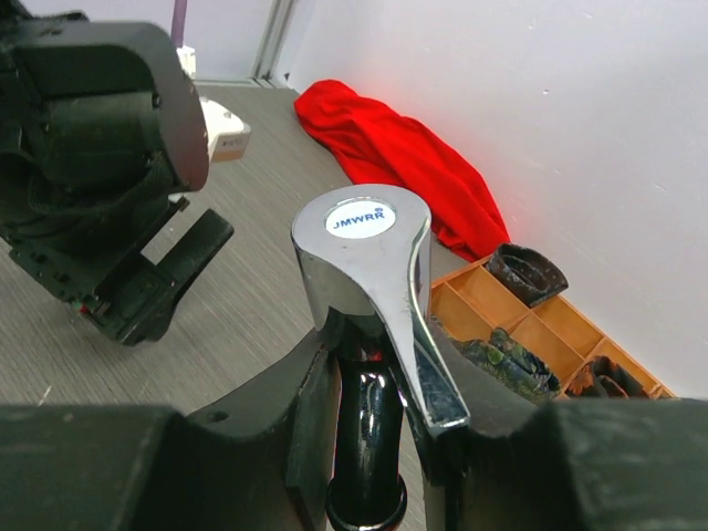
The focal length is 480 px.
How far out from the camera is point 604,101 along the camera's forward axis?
590 millimetres

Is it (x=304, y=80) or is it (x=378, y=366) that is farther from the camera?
(x=304, y=80)

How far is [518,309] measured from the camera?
563 mm

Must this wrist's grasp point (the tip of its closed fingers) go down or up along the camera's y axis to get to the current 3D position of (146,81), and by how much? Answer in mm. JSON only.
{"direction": "up", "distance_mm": 89}

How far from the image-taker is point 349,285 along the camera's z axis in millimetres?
94

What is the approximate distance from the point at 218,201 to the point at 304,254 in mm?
481

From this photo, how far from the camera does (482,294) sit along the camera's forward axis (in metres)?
0.588

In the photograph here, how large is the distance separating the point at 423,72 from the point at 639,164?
0.344m

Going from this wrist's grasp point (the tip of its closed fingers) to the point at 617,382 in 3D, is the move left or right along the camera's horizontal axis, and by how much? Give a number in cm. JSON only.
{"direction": "right", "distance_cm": 26.6}

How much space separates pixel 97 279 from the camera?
0.937 feet

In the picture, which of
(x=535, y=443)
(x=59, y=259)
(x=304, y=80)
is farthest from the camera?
(x=304, y=80)

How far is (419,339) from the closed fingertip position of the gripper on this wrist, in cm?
6.4

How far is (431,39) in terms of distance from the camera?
28.21 inches

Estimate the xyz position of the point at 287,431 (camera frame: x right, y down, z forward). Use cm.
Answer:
(-1.0, 2.4, 6.9)

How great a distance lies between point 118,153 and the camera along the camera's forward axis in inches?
7.70

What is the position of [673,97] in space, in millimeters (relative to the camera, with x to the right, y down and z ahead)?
(380, -200, 543)

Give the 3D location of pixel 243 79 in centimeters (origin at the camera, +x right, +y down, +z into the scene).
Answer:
(-19.9, -34.1, 89.0)

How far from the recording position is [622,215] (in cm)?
60.7

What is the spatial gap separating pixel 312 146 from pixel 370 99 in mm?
118

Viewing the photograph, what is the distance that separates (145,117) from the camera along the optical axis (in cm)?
18.9

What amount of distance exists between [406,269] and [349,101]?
2.331ft

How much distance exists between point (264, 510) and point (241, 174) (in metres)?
0.589

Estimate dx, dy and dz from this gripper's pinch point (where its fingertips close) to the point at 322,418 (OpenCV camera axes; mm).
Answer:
(-13, 12, -50)

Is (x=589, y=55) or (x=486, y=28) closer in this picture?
(x=589, y=55)

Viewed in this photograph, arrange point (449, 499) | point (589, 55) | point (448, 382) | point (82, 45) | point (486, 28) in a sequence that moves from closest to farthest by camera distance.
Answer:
point (449, 499) → point (448, 382) → point (82, 45) → point (589, 55) → point (486, 28)

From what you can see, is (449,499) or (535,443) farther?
(449,499)
